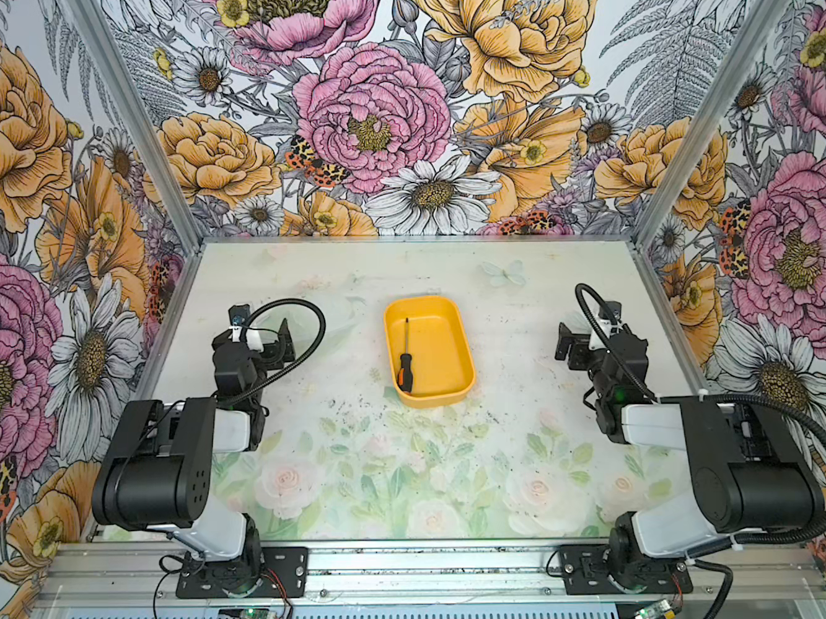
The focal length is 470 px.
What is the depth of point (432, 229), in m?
1.27
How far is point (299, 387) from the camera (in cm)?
96.8
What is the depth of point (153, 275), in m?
1.08
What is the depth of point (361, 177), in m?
1.13
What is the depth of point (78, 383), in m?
0.83
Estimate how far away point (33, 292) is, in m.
0.73
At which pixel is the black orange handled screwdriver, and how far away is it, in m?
(405, 382), 0.958 m
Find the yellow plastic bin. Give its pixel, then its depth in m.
(432, 330), 1.056 m
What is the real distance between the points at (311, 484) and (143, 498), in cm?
43.1
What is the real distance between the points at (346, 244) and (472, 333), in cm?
42.0
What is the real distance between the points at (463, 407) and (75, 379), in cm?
70.8
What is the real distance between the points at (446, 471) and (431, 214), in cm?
63.9
